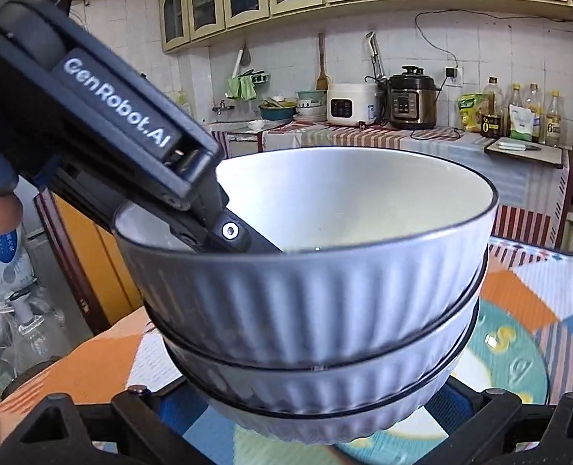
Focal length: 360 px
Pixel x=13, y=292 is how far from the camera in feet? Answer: 4.0 feet.
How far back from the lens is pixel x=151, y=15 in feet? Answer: Its depth is about 7.0 feet.
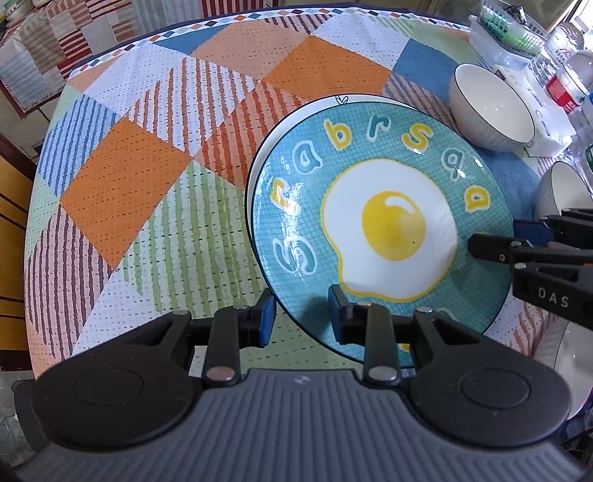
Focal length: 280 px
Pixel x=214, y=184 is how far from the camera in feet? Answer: 0.8 feet.
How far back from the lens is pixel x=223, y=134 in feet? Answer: Its depth is about 0.8 feet.
